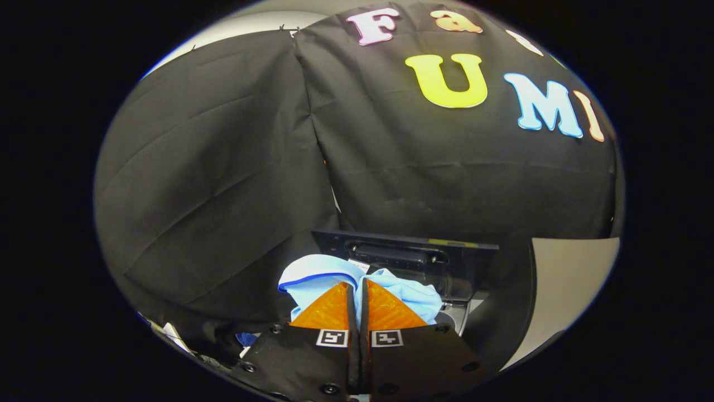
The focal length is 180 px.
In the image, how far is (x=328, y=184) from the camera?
2.769 ft

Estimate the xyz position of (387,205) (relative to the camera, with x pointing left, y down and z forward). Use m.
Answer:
(-0.117, -0.015, 0.852)

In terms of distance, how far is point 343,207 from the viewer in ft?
3.04

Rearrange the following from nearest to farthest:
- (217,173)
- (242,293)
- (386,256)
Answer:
1. (386,256)
2. (217,173)
3. (242,293)

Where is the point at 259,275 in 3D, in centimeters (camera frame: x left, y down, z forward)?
(46.5, 34.6, 67.6)

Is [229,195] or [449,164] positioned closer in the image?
[229,195]

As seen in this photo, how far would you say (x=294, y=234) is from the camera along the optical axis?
2.530ft

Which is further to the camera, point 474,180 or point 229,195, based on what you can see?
point 474,180

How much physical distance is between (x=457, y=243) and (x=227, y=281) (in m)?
0.84

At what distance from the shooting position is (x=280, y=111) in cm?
61.0

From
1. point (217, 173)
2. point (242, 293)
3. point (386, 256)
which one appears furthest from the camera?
point (242, 293)

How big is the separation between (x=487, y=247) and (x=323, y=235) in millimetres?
311

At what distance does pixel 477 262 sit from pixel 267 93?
3.046 feet

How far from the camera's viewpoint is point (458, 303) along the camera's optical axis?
1.050 ft

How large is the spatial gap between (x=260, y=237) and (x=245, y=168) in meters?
0.32

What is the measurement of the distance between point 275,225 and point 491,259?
74.3cm

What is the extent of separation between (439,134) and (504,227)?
0.56 m

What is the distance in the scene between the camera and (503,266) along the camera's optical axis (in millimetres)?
690

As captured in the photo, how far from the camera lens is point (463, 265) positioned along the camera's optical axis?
267 mm

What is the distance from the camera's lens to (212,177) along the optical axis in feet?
1.59

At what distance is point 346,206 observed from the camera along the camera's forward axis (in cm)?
91.9

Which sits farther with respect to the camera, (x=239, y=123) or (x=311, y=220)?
(x=311, y=220)

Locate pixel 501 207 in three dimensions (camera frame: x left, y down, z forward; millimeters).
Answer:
(-611, -5, 633)
